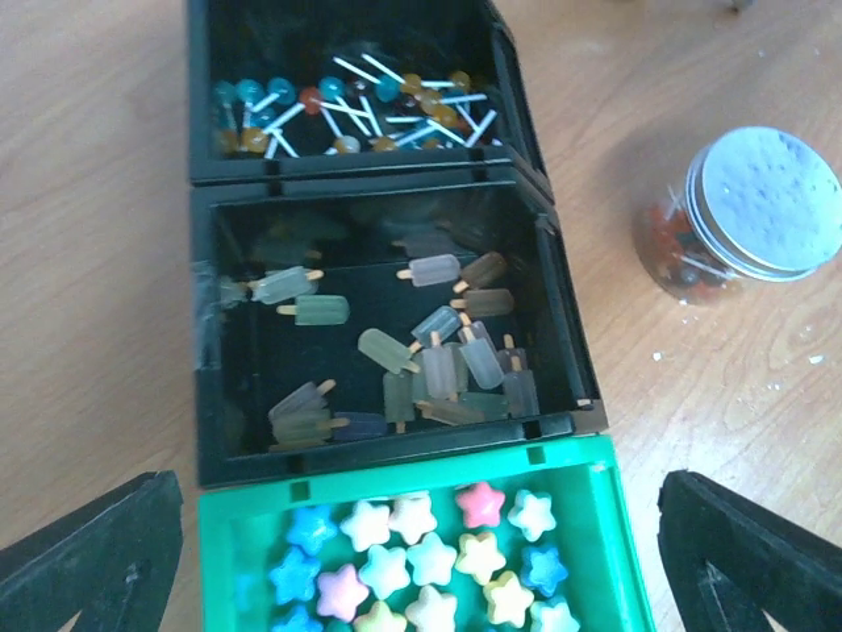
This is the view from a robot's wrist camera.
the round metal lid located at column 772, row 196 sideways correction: right by 182 millimetres
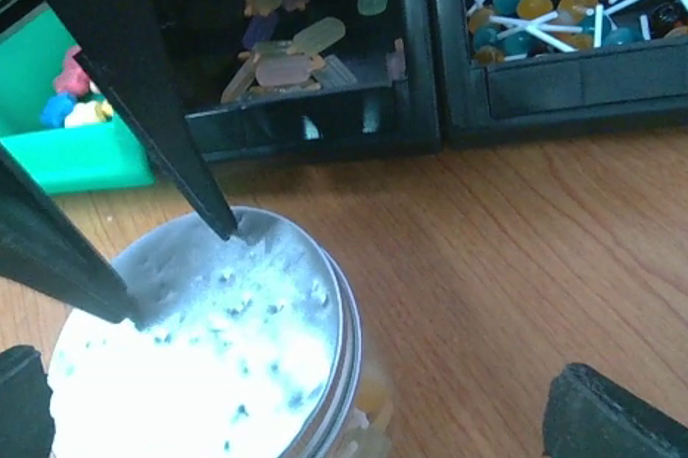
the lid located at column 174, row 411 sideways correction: left by 30 millimetres
